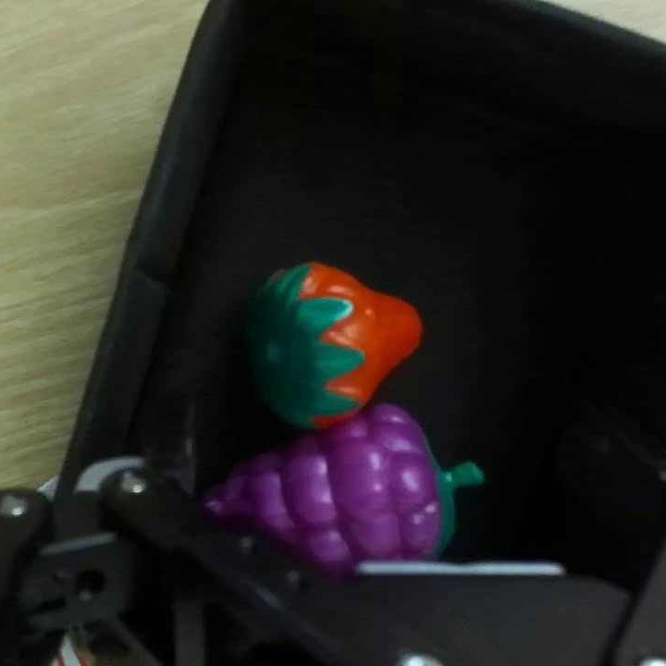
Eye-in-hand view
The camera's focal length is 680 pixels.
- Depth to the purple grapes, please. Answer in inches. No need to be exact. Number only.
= 6
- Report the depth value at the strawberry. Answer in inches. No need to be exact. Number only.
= 6
